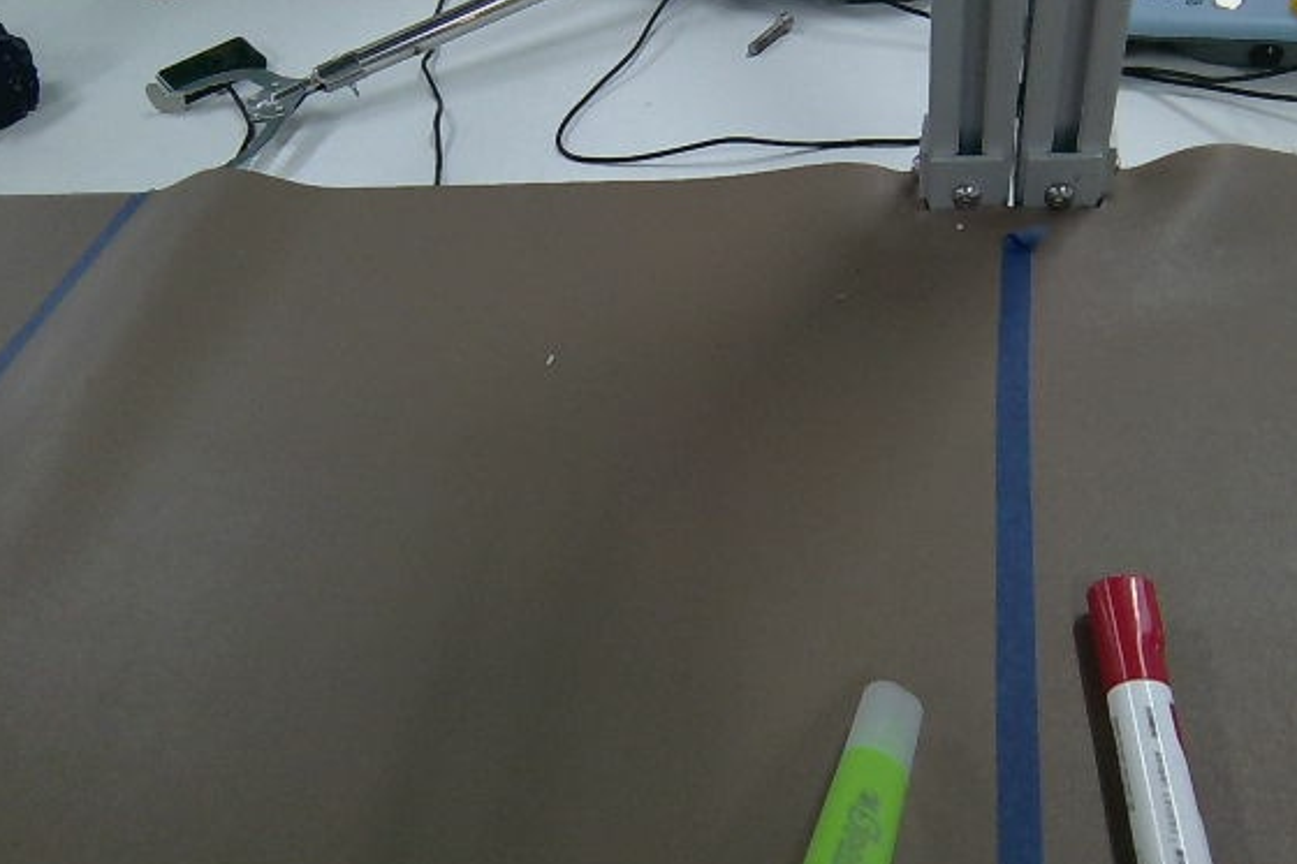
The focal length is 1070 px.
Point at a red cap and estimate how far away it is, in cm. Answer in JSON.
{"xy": [1126, 624], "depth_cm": 27.1}
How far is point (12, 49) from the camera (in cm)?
80.5
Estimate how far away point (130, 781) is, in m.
0.297
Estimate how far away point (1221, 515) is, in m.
0.302
